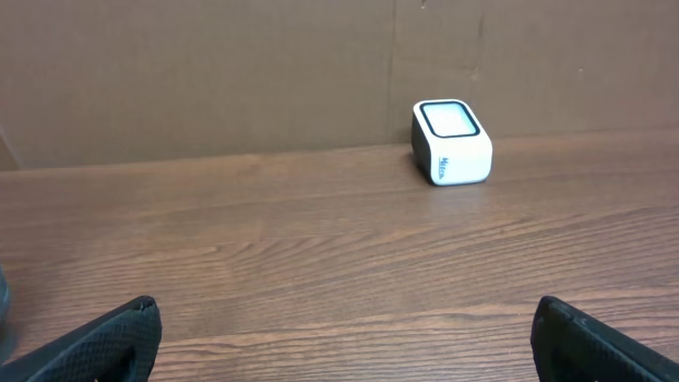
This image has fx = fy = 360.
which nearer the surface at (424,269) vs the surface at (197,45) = surface at (424,269)
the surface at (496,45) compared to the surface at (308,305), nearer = surface at (308,305)
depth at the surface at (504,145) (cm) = 62
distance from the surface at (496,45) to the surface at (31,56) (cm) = 73
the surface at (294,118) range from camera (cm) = 61
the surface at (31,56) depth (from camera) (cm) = 53
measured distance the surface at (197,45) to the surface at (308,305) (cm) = 44
